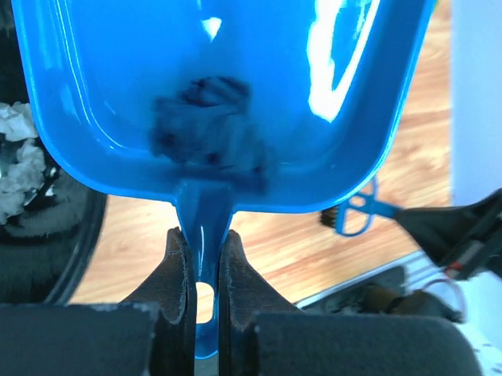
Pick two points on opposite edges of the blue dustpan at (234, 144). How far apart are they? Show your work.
Real size ~ 11.3 cm
Opposite edges: (44, 144), (391, 144)
Size in pixels = 391 - 44 = 347 px
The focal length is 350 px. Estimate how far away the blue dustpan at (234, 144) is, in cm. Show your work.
Distance = focal length * real size / size in pixels = 350 * 11.3 / 347 = 11.4 cm
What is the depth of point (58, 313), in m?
0.033
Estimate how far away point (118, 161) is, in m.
0.132
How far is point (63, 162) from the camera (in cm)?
11.9
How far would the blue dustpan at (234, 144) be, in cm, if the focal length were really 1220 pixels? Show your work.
Distance = focal length * real size / size in pixels = 1220 * 11.3 / 347 = 39.7 cm
